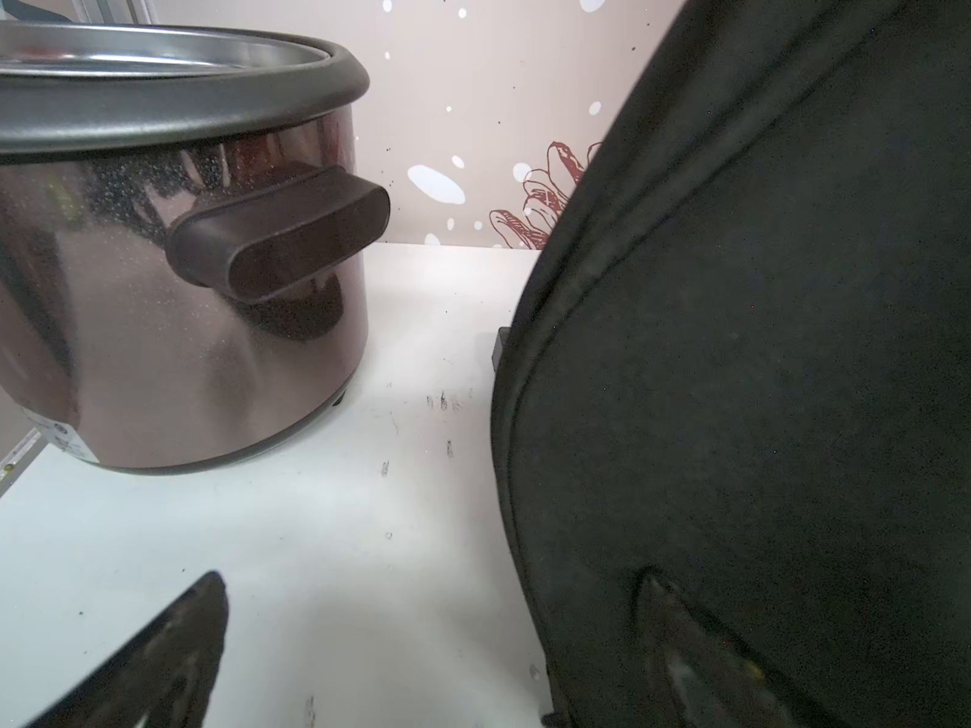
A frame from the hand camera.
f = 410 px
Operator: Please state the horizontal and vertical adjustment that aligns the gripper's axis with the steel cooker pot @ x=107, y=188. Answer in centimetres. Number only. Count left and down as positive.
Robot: 9.4, -7.5
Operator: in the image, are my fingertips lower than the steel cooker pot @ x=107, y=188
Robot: yes
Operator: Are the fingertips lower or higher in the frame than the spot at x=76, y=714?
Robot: higher
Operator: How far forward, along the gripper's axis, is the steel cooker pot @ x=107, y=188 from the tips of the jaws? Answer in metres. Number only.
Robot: 0.065
